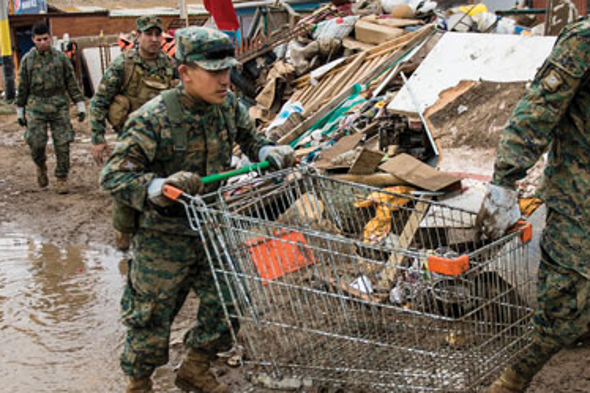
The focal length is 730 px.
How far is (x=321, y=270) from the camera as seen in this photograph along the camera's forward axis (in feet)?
10.3

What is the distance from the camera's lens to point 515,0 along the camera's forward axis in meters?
21.3

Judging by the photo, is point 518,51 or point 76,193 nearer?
point 518,51

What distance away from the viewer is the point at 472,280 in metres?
2.79

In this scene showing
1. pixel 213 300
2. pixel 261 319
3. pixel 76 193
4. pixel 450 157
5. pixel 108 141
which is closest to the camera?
pixel 261 319

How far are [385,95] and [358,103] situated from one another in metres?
0.33

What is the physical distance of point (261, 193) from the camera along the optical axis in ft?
12.0

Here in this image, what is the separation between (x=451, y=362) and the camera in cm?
287

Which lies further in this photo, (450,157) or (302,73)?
(302,73)

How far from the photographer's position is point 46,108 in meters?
9.01

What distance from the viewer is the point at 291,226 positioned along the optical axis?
10.4 feet

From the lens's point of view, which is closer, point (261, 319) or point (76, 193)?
point (261, 319)

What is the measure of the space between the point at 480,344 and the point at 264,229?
1052 millimetres

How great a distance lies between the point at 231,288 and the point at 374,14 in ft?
26.0

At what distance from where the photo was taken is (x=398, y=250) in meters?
2.73

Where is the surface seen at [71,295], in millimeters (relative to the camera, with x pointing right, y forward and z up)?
(-1793, 5917, -802)

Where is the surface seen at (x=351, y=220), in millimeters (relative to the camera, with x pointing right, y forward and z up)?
(323, 4161, -136)

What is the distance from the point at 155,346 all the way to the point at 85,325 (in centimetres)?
171

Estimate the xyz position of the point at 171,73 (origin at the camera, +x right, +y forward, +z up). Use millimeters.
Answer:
(-1210, 7222, 1207)

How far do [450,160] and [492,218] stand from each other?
9.97 ft

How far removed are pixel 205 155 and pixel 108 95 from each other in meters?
3.43

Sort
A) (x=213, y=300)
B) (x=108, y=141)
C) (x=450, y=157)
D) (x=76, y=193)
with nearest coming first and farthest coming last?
(x=213, y=300), (x=450, y=157), (x=76, y=193), (x=108, y=141)

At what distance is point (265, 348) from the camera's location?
3.26 meters
